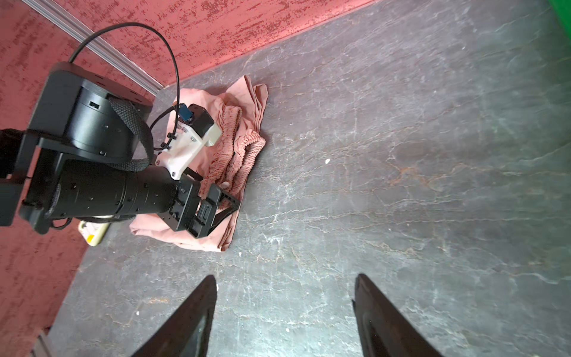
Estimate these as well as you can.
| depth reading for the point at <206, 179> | 0.312m |
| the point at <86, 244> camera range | 0.592m |
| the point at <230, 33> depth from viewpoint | 0.497m |
